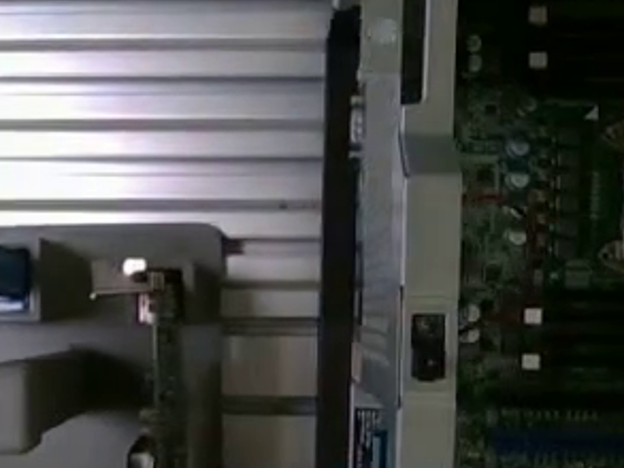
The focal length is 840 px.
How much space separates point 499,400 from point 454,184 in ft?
0.59

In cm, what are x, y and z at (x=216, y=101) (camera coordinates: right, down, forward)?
(-4.8, -6.5, 42.1)

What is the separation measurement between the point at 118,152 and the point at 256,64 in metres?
0.08

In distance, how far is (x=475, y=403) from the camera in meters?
0.40

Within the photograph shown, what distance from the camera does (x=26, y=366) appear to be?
0.27 meters

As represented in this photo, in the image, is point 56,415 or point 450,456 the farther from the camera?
point 56,415

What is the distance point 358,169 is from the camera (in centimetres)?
38.8

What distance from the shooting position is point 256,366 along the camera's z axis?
1.348 ft

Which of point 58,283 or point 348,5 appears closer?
point 348,5

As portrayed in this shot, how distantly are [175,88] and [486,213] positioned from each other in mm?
163

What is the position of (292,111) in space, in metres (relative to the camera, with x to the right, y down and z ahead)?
(-0.010, -0.059, 0.421)

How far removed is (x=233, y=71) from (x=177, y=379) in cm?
15.7

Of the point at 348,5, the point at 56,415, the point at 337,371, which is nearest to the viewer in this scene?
the point at 56,415

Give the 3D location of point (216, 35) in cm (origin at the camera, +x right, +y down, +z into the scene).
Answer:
(-4.8, -9.7, 42.3)

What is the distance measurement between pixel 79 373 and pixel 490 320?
7.62 inches

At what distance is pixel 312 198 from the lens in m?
0.42

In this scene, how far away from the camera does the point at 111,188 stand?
41.6cm

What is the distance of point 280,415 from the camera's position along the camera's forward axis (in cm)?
40.8

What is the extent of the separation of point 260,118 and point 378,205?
0.12 meters

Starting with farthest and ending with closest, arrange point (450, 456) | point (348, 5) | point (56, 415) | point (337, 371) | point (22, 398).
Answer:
1. point (337, 371)
2. point (348, 5)
3. point (56, 415)
4. point (22, 398)
5. point (450, 456)

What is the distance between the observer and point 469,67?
0.41 metres

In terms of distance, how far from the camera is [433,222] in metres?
0.25

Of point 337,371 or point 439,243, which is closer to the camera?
point 439,243
